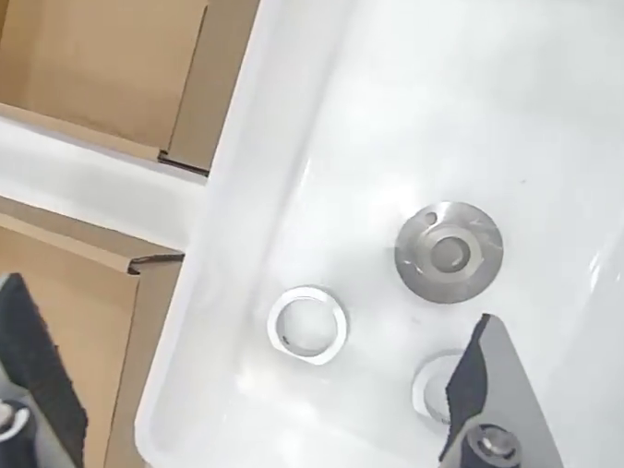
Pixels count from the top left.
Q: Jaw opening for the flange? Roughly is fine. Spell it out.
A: two inches
